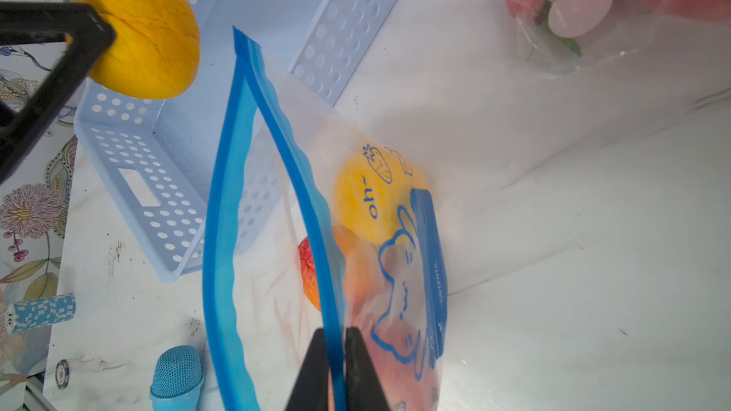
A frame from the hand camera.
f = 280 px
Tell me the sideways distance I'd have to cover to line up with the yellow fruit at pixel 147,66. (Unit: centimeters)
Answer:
9.4 cm left, approximately.
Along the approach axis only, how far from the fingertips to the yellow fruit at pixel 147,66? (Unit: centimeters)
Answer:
That'd be 8.8 cm.
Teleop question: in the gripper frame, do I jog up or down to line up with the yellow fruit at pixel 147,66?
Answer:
It's up in the gripper's frame.
